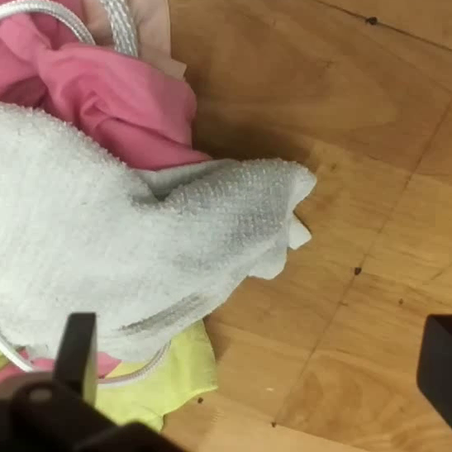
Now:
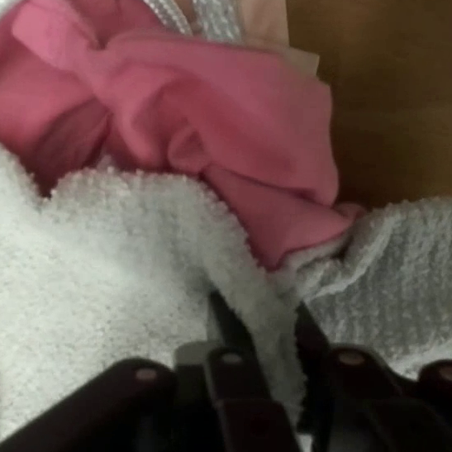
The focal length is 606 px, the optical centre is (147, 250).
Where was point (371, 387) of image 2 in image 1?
on the gripper
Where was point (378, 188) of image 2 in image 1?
[218, 150]
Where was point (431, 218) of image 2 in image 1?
[226, 165]
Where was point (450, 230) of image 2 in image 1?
[234, 173]
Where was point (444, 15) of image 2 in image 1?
[260, 50]
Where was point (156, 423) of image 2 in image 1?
on the gripper
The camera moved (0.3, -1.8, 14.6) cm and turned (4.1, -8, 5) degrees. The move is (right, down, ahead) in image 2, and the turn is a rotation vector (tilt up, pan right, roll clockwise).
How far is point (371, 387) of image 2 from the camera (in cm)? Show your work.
Match in image 1: it moves with the camera, so can't triangulate
Depth ≈ 11.8 cm
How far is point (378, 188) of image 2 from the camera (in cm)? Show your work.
Match in image 1: (218, 150)
Lens distortion: small
Without the rotation = (218, 150) rotated by (-4.1, 8, -5) degrees = (297, 183)
Shift in x = 297 − 378 = -81 px
Pixels from centre = 297 − 147 = 150 px
Depth = (focal length × move right − pixels from centre × move ahead) ÷ shift = (606 × 0.3 − 150 × 14.6) ÷ (-81) = (181.8 − 2190) ÷ (-81) = -2008.2 ÷ (-81) = 24.8 cm
